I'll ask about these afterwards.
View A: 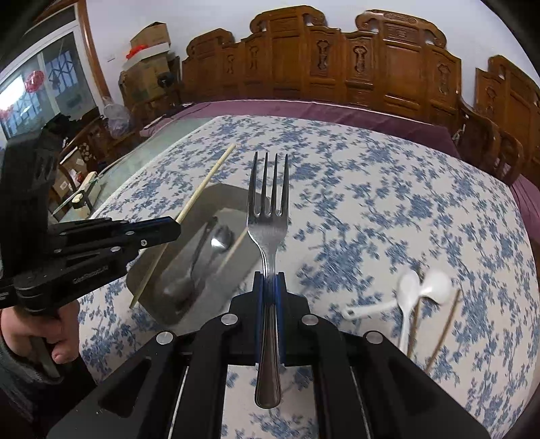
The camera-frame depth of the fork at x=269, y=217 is 14.4 centimetres.
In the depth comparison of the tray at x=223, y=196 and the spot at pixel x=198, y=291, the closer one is the spot at pixel x=198, y=291.
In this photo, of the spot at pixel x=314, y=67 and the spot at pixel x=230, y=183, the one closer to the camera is the spot at pixel x=230, y=183.
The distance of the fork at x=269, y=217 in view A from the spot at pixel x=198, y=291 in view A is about 17.4 centimetres.
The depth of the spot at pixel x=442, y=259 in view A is 22.3 centimetres.
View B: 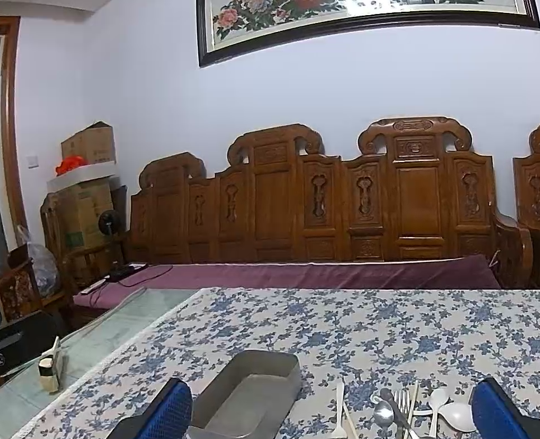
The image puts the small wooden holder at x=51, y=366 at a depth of 61.3 centimetres.
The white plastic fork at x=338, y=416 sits 43.2 centimetres from the camera.
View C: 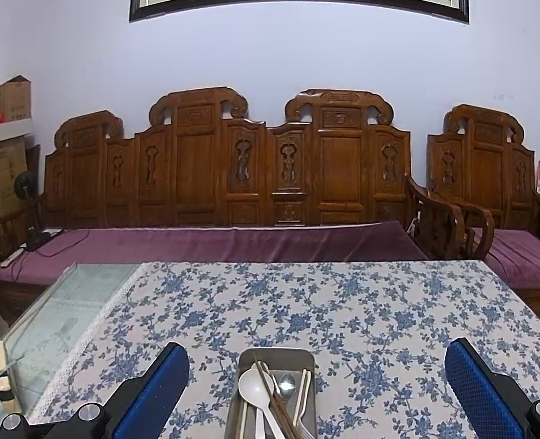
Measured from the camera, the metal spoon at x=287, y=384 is 46.4 centimetres away.
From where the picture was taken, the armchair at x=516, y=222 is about 136.9 centimetres away.
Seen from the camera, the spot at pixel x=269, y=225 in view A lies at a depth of 14.1 centimetres.
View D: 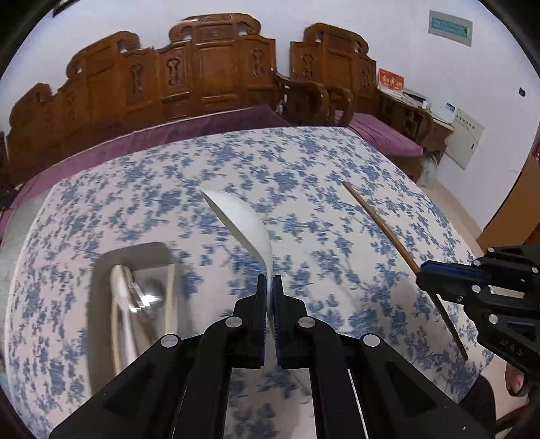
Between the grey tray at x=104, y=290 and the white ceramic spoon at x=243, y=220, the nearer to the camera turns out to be the white ceramic spoon.
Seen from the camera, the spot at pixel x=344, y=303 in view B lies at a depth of 83.2 centimetres.
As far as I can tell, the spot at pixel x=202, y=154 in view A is 51.7 centimetres from the camera.
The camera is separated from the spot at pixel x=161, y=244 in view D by 22.7 centimetres.
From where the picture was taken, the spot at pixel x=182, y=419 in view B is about 9.8 centimetres away.
